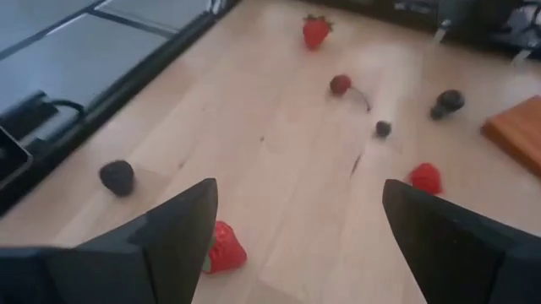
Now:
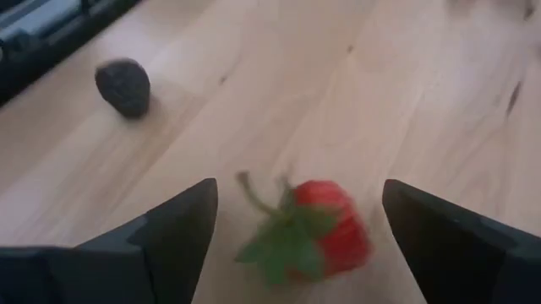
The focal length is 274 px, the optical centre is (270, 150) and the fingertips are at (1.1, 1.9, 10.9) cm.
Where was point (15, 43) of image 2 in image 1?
[35, 148]
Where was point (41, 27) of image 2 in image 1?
[52, 134]
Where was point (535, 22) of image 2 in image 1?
[372, 114]
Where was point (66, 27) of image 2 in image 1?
[69, 132]
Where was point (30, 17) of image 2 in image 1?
[42, 127]
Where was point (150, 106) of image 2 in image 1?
[135, 187]
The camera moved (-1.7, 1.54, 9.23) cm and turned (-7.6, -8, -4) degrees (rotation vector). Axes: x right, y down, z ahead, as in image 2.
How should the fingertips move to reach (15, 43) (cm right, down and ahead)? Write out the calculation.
Match in image 1: (35, 148)
Lens distortion: small
With the camera's turn undone = (35, 148) rotated by (7.6, 8, 4) degrees = (94, 100)
Parallax in x = 94 - 15 = 79 px
Pixels from centre = 94 - 270 = -176 px
Depth = (focal length * move right - pixels from centre * move ahead) / parallax = (274 * (-1.7) - (-176) * 9.23) / 79 = (-465.8 - (-1624.48)) / 79 = 1158.68 / 79 = 14.7 cm
Right of the camera: about -13.9 cm
Down from the camera: about -5.8 cm
From the fingertips = (right, down, depth) - fingertips = (-13.9, -5.8, 14.7) - (1.1, 1.9, 10.9) = (-15.0, -7.7, 3.8) cm
Would closing now pinch that exact spot? no
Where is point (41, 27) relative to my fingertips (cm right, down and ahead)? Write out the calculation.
Match in image 1: (52, 134)
Lens distortion: small
With the camera's turn undone = (52, 134) rotated by (7.6, 8, 4) degrees = (108, 87)
Parallax in x = 108 - 41 = 67 px
Pixels from centre = 108 - 270 = -162 px
Depth = (focal length * move right - pixels from centre * move ahead) / parallax = (274 * (-1.7) - (-162) * 9.23) / 67 = (-465.8 - (-1495.26)) / 67 = 1029.46 / 67 = 15.4 cm
Right of the camera: about -13.0 cm
Down from the camera: about -7.1 cm
From the fingertips = (right, down, depth) - fingertips = (-13.0, -7.1, 15.4) - (1.1, 1.9, 10.9) = (-14.1, -9.0, 4.5) cm
Would closing now pinch that exact spot? no
